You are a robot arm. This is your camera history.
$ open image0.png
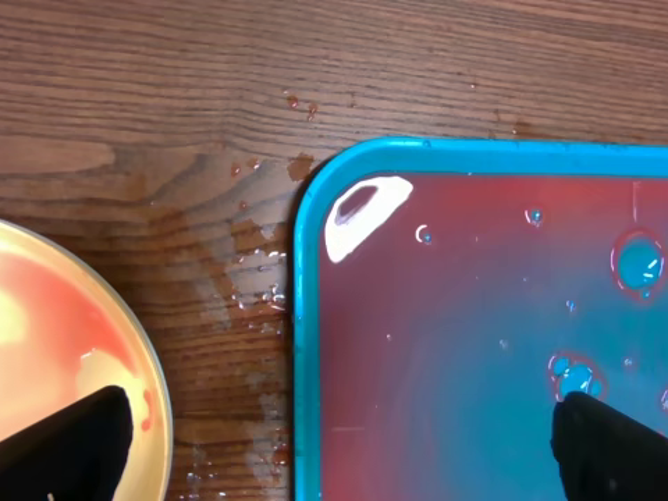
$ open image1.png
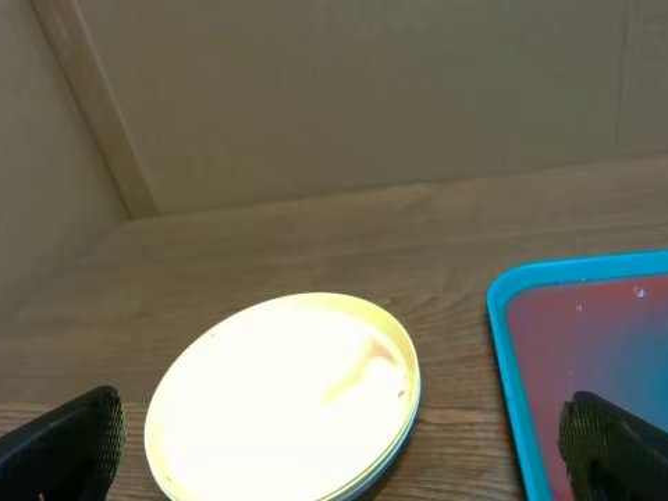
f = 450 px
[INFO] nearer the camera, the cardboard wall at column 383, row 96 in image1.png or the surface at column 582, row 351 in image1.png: The surface at column 582, row 351 in image1.png.
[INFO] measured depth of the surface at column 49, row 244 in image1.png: 64 centimeters.
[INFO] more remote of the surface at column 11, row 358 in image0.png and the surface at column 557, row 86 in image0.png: The surface at column 557, row 86 in image0.png.
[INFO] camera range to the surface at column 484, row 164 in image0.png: 23 centimeters.
